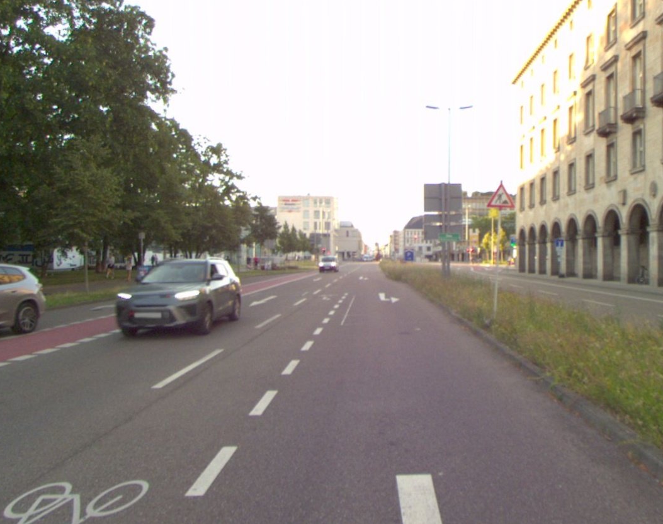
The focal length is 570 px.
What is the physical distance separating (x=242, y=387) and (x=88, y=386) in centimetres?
220

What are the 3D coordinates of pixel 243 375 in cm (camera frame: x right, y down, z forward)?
(-125, 164, 837)

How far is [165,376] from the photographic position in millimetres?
8595

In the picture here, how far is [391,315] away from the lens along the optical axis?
15535mm

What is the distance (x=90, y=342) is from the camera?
1239 centimetres

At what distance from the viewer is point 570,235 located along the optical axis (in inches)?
1693

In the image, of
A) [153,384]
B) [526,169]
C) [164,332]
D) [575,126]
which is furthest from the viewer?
[526,169]

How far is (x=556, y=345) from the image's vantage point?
7535mm

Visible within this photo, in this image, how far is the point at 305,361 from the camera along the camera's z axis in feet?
30.4

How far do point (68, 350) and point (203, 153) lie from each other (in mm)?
55088

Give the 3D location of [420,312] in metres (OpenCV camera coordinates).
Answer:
(2.61, 1.44, 16.30)

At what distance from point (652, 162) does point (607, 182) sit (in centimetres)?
581

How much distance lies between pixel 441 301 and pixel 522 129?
4453 cm

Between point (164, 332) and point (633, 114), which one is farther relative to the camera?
point (633, 114)

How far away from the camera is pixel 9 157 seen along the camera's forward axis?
84.5ft

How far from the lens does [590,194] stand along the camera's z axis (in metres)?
38.3

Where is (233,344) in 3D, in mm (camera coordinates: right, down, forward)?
(-1919, 1636, 11569)

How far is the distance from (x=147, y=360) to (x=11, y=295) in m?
4.82

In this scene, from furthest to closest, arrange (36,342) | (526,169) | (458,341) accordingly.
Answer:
1. (526,169)
2. (36,342)
3. (458,341)

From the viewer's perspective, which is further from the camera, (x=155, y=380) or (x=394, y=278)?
(x=394, y=278)

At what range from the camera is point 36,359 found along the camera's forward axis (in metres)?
10.2

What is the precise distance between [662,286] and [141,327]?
2670cm

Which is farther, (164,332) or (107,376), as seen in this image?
(164,332)
